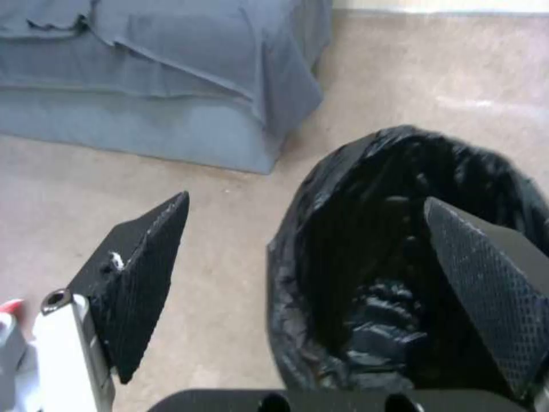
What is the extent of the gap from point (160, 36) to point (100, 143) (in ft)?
1.47

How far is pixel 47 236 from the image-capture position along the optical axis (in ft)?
2.35

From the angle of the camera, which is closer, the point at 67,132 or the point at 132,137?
the point at 132,137

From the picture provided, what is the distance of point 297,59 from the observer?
540 mm

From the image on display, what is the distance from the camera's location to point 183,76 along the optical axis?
58.3 cm

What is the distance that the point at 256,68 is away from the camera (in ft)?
1.68

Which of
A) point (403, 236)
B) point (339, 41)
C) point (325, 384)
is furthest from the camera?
point (339, 41)

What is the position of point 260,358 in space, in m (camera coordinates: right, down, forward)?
(-0.023, 0.189, 0.474)

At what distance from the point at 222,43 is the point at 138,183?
41.1 centimetres

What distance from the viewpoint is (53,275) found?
2.110 ft

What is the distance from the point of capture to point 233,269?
1.883 feet

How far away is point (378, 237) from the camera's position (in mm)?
404

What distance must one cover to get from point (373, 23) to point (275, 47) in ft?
2.34

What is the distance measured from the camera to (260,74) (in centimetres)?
51.3

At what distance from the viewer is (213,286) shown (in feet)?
1.84

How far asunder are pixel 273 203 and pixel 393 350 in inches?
13.17

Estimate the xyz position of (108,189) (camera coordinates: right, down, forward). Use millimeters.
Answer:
(-460, -42, 775)

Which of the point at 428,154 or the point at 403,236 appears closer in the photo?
the point at 428,154

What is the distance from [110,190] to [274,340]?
0.73 metres

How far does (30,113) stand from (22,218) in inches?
11.09

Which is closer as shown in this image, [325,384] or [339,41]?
[325,384]

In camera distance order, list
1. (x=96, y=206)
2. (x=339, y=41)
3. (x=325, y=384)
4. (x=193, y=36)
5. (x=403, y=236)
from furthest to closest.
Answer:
(x=339, y=41), (x=96, y=206), (x=193, y=36), (x=403, y=236), (x=325, y=384)

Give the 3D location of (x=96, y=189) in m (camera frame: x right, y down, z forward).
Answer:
(-0.501, -0.043, 0.783)
